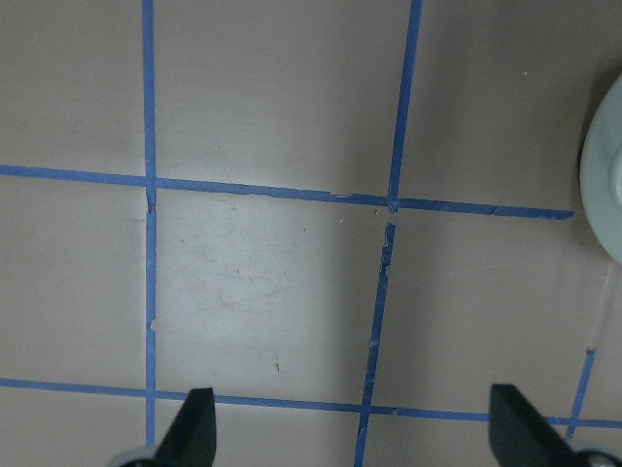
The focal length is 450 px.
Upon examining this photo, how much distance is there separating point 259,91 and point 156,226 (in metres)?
0.166

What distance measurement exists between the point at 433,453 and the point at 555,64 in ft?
1.416

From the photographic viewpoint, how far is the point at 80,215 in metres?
0.445

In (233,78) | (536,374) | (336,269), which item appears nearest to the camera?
(233,78)

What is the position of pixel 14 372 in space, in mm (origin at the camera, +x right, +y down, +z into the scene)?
(-325, 148, 486)

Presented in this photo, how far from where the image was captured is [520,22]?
0.407 metres

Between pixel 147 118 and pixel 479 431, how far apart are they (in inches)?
19.23

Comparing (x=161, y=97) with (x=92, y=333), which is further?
(x=92, y=333)

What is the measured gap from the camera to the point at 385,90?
16.54 inches

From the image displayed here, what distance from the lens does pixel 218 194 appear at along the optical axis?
1.449 ft

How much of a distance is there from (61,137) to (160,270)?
0.157 m

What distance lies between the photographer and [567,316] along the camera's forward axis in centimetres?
48.0

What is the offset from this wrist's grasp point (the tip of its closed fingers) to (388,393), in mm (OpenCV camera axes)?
(70, 118, 339)

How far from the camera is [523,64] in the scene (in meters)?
0.416

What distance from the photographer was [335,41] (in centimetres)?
40.9

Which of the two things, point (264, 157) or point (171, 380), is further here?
point (171, 380)

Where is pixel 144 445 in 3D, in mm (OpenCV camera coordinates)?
(-192, 238, 512)

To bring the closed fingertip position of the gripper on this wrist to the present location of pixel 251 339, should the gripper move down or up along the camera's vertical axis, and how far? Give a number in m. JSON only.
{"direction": "down", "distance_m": 0.053}

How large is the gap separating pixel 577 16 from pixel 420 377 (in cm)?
38.6

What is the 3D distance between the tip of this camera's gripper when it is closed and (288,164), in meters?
0.305

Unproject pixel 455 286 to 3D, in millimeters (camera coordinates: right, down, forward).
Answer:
(147, 53, 469)

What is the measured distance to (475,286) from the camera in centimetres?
47.0

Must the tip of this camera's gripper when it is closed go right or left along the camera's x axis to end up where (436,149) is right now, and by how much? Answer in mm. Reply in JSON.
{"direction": "right", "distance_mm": 106}

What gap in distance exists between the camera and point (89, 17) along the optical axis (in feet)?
1.315

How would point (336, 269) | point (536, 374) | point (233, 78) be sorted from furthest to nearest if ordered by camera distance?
point (536, 374) > point (336, 269) > point (233, 78)

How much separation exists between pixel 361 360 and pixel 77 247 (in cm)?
31.6
